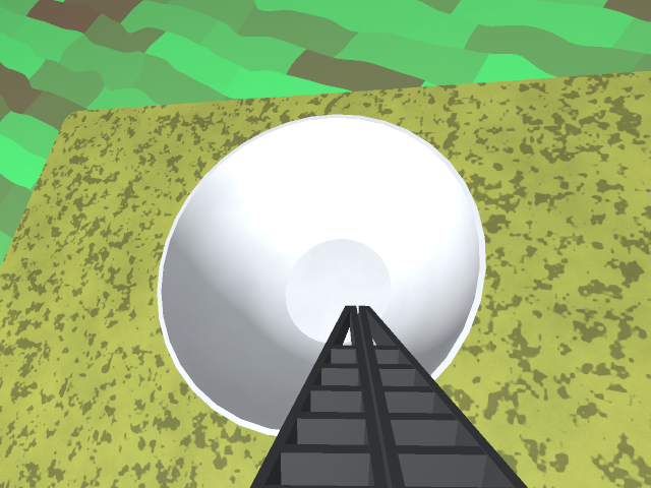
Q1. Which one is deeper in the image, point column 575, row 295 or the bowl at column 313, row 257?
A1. the bowl at column 313, row 257

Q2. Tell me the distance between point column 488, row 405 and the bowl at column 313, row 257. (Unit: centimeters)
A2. 15.4 cm

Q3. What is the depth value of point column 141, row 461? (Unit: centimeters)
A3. 30.8 cm

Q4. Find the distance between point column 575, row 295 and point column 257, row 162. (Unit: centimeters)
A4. 22.8 cm

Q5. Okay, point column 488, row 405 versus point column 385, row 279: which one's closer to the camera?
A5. point column 488, row 405

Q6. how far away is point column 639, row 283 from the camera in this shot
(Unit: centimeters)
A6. 26.6 cm

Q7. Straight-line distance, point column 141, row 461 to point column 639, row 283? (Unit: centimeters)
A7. 35.3 cm

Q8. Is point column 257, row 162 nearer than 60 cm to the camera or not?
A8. yes

